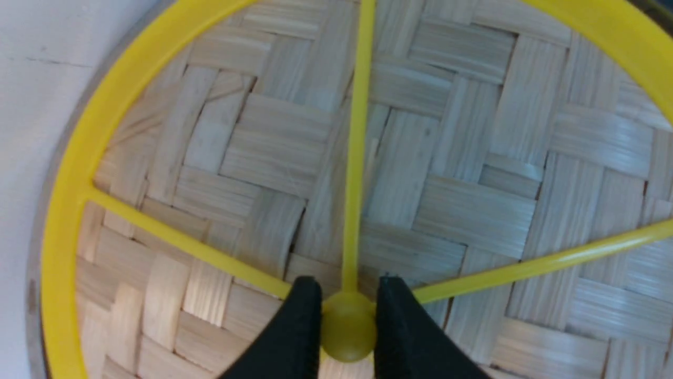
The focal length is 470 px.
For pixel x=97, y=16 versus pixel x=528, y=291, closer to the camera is pixel x=528, y=291.
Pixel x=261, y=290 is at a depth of 12.1 cm.
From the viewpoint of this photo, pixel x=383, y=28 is 12.2 cm away.
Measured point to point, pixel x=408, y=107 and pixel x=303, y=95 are 2.8 cm apart.
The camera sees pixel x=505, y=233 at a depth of 11.7 cm.
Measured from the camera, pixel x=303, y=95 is 12.4 cm away.
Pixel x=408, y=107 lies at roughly 12.0 cm from the camera.
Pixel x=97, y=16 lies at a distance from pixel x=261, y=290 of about 11.5 cm.
